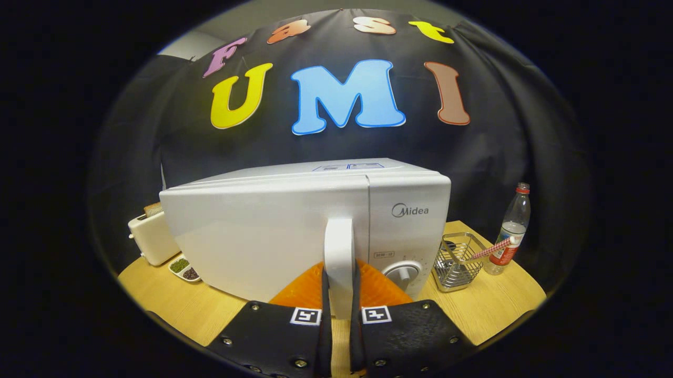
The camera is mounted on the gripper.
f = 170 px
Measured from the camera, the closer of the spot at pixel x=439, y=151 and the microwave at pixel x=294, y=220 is the microwave at pixel x=294, y=220.
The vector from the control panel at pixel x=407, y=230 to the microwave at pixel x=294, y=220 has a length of 8.9 centimeters.
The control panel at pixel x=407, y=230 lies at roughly 12.8 centimeters from the camera.
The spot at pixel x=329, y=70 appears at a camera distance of 39.9 centimeters.
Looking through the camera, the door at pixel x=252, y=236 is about 13.6 centimeters away.
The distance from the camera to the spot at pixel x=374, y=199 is 12.1 centimeters.
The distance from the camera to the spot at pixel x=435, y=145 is 44.0 centimeters.
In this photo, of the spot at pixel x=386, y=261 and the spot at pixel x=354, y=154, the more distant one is the spot at pixel x=354, y=154.
